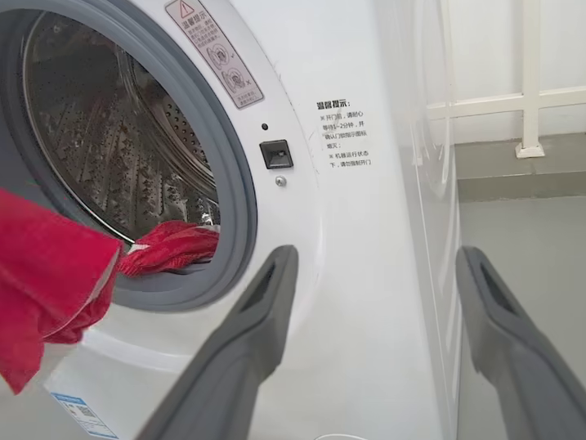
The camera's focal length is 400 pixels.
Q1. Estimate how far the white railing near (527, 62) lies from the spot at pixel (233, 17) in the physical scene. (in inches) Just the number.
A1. 34.1

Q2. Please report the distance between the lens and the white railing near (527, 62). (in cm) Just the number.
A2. 83.9

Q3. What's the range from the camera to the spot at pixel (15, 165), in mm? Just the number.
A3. 467

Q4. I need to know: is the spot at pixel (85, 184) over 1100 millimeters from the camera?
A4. no

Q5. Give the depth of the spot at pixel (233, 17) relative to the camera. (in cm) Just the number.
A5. 24.9

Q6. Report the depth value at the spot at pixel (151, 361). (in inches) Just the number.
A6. 19.6

